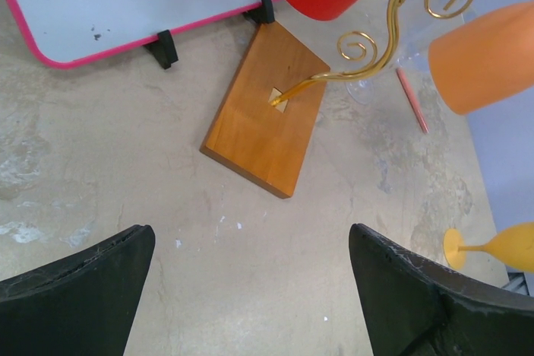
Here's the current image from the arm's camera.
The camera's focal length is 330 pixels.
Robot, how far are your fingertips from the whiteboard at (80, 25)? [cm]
24.0

